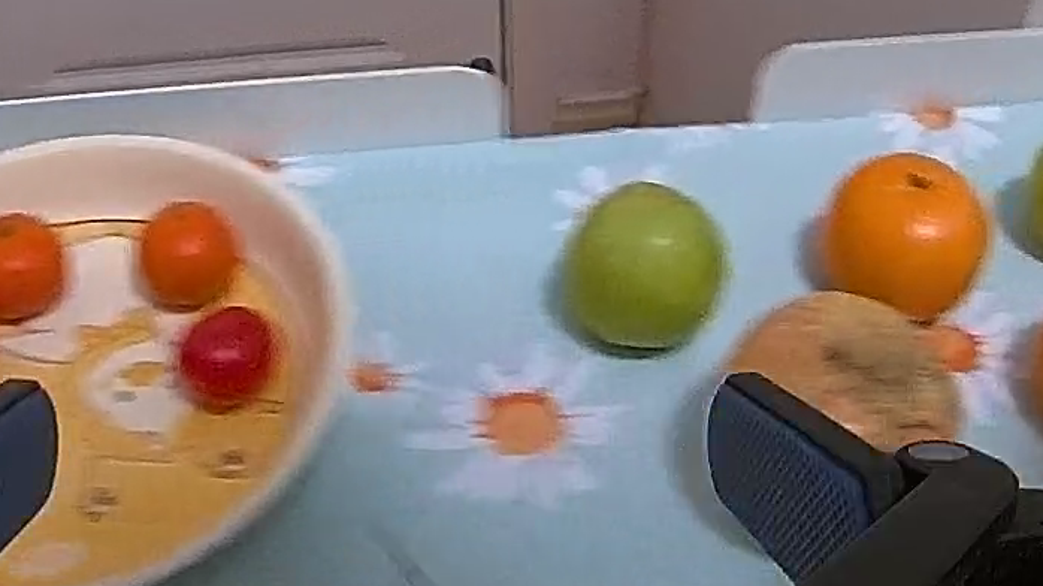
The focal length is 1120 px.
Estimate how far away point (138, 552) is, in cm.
30.5
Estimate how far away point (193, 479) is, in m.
0.33
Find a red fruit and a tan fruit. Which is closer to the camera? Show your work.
Red fruit: at (229, 349), depth ≈ 33.7 cm
Tan fruit: at (859, 362), depth ≈ 27.2 cm
Depths: 27.2 < 33.7
Closer to the camera: tan fruit
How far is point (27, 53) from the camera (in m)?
1.45
